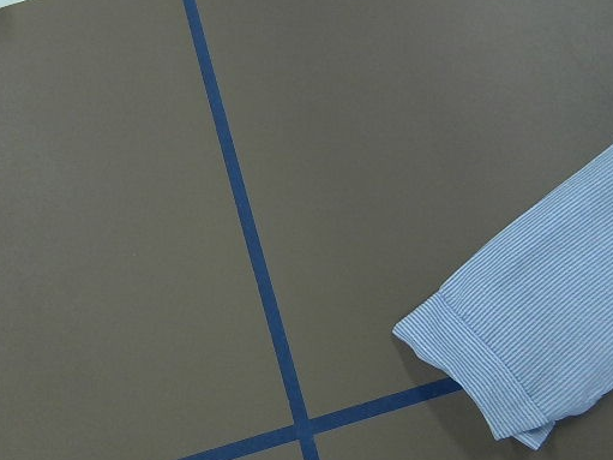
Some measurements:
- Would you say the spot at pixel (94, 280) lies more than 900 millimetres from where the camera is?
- no
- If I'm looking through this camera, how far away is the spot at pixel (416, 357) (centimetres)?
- 37.8 centimetres
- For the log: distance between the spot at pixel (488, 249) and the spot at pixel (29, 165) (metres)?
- 0.351 metres
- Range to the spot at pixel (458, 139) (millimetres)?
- 417 millimetres
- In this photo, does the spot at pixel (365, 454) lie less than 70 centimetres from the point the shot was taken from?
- yes
